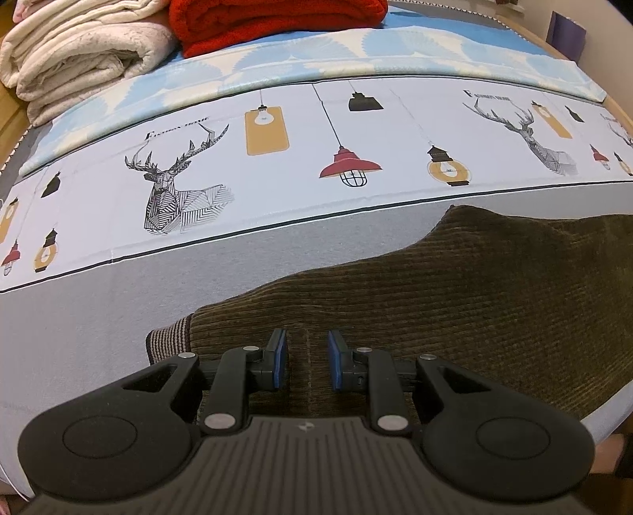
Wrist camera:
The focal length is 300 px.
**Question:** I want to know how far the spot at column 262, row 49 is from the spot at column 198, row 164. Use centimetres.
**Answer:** 43.0

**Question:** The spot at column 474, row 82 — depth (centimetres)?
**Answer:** 48.8

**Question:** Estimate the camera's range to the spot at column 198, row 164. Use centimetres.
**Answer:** 39.0

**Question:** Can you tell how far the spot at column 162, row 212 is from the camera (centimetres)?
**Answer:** 35.2

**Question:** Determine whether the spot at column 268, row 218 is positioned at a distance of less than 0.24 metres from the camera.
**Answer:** no

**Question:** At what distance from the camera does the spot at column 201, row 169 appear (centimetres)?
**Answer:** 38.4

